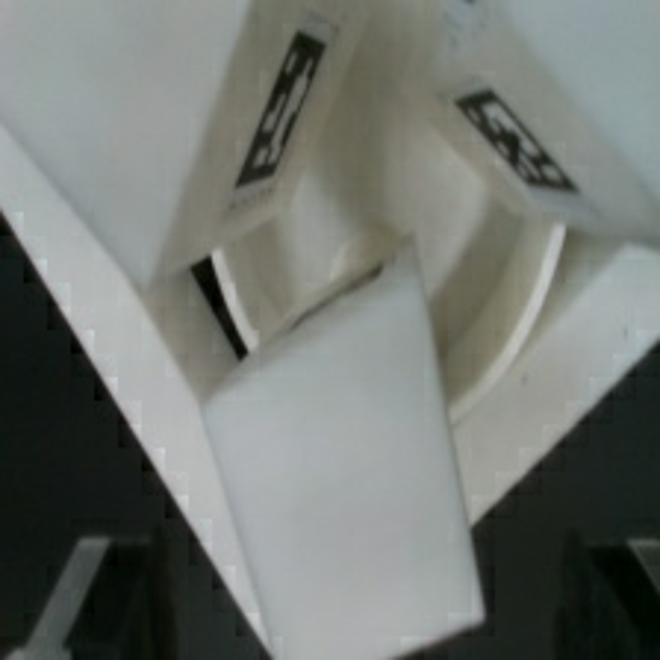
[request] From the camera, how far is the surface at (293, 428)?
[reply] 7.0 cm or so.
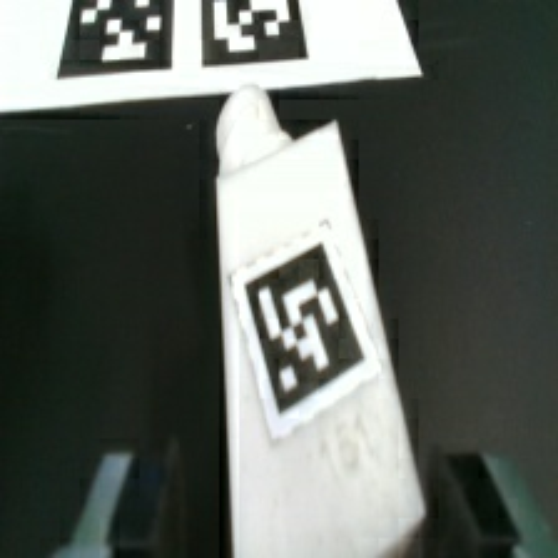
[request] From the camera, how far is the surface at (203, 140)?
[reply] 15.6 cm or so.
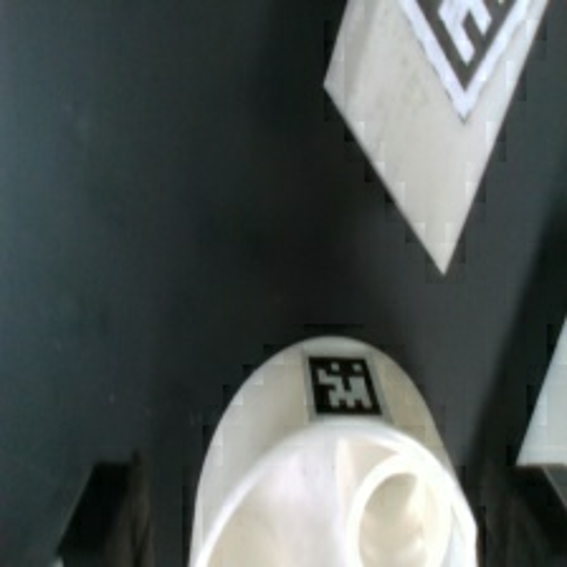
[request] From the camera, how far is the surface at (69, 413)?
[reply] 14.2 cm or so.
